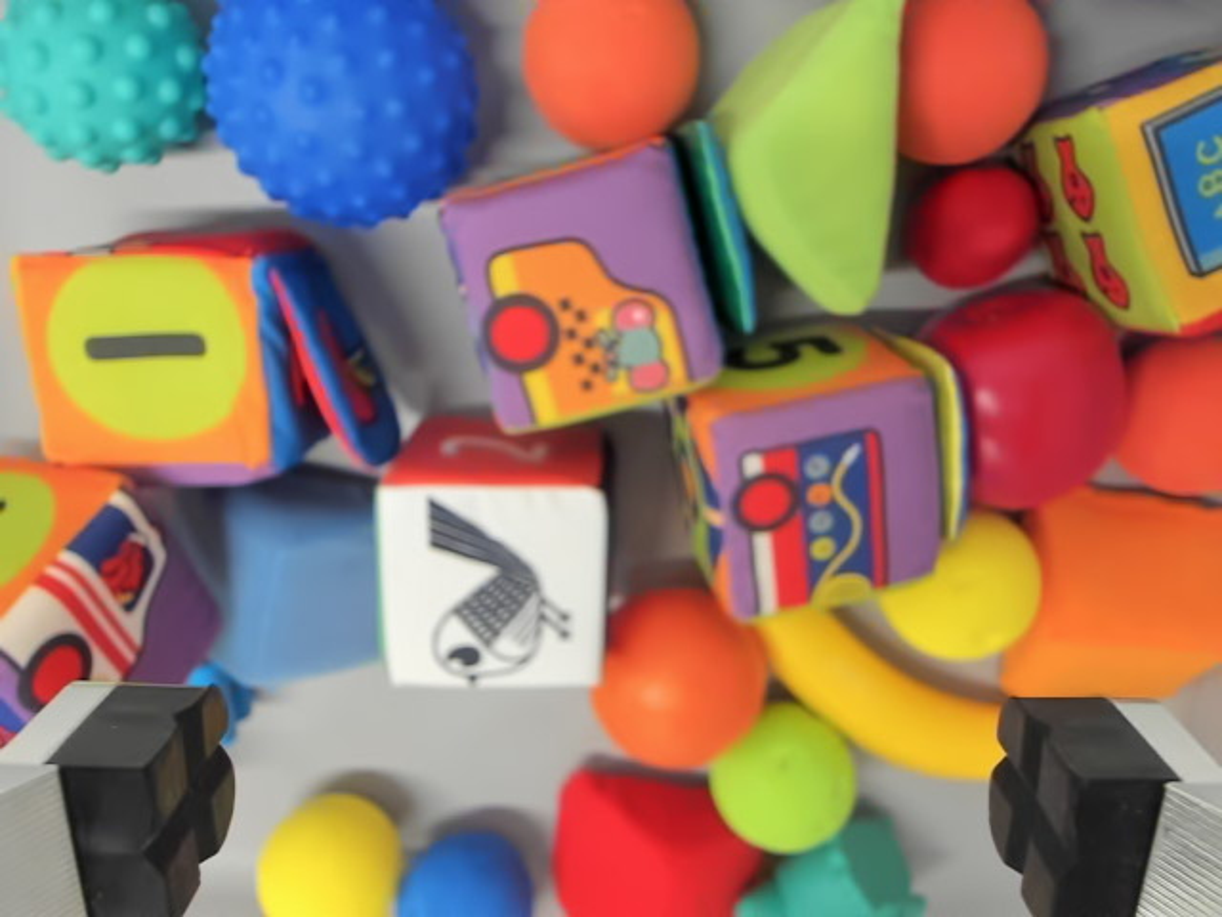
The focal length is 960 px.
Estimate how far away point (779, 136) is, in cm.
28.9
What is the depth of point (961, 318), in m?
0.355
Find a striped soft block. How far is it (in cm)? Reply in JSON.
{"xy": [71, 593], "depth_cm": 29.1}
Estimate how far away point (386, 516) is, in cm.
32.8
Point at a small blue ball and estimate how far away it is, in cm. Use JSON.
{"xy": [464, 879], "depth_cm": 41.8}
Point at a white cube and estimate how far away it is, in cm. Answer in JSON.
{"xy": [493, 558], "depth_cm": 33.4}
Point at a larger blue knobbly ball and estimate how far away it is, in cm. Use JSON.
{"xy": [340, 100], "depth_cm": 28.7}
